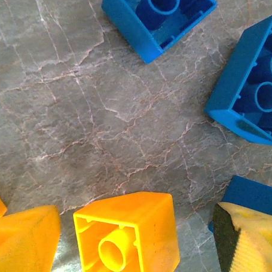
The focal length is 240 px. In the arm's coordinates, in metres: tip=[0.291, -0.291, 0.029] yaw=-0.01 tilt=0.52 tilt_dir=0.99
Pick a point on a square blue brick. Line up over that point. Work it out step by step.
Square blue brick: pixel (158, 12)
Spot straight below the gripper: (134, 216)
Offset right in the image ≈ 0.009 m
Offset up in the image ≈ 0.079 m
Image right, in the arm's axes = (cos(yaw), sin(yaw)) = (cos(-0.01), sin(-0.01)) = (1.000, -0.010)
Image up, in the arm's axes = (-sin(yaw), cos(yaw)) = (0.010, 1.000)
Move = offset right × image right + offset up × image up = 0.009 × (1.000, -0.010) + 0.079 × (0.010, 1.000) = (0.010, 0.079) m
New position = tip + move = (0.291, -0.291) + (0.010, 0.079) = (0.301, -0.212) m
Distance to move = √(0.010² + 0.079²) = 0.080 m
Already lined up (within 0.02 m)? 0.080 ≥ 0.02, so no
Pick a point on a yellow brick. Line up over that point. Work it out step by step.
Yellow brick: pixel (125, 232)
Spot straight below the gripper: (134, 216)
Offset right in the image ≈ -0.005 m
Offset up in the image ≈ -0.003 m
Image right, in the arm's axes = (cos(yaw), sin(yaw)) = (cos(-0.01), sin(-0.01)) = (1.000, -0.010)
Image up, in the arm's axes = (-sin(yaw), cos(yaw)) = (0.010, 1.000)
Move = offset right × image right + offset up × image up = -0.005 × (1.000, -0.010) + (-0.003) × (0.010, 1.000) = (-0.005, -0.003) m
New position = tip + move = (0.291, -0.291) + (-0.005, -0.003) = (0.286, -0.294) m
Distance to move = √((-0.005)² + (-0.003)²) = 0.006 m
Already lined up (within 0.02 m)? 0.006 < 0.02, so yes
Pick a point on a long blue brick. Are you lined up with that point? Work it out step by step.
Long blue brick: pixel (266, 81)
Spot straight below the gripper: (134, 216)
Offset right in the image ≈ 0.062 m
Offset up in the image ≈ 0.056 m
Image right, in the arm's axes = (cos(yaw), sin(yaw)) = (cos(-0.01), sin(-0.01)) = (1.000, -0.010)
Image up, in the arm's axes = (-sin(yaw), cos(yaw)) = (0.010, 1.000)
Move = offset right × image right + offset up × image up = 0.062 × (1.000, -0.010) + 0.056 × (0.010, 1.000) = (0.063, 0.055) m
New position = tip + move = (0.291, -0.291) + (0.063, 0.055) = (0.354, -0.236) m
Distance to move = √(0.063² + 0.055²) = 0.084 m
Lined up (within 0.02 m)? 0.084 ≥ 0.02, so no
